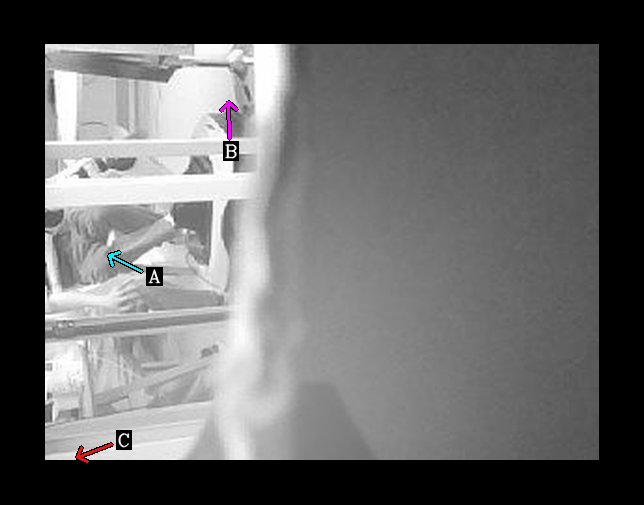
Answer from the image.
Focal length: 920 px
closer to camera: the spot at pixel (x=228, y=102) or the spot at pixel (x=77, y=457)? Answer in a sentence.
It's the spot at pixel (x=77, y=457).
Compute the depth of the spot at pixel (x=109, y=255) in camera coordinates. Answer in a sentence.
It's about 3.37 m away.
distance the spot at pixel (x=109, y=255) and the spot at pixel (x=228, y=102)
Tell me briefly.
Best guess: 0.72 m.
